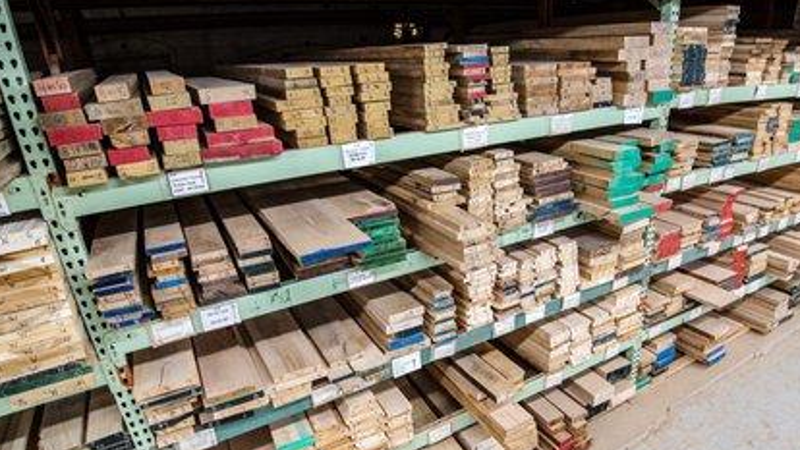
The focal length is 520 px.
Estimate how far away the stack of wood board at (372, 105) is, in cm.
188.1
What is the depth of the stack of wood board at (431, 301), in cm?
236.9
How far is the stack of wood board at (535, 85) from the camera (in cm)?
226.6
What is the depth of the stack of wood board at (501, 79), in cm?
215.6
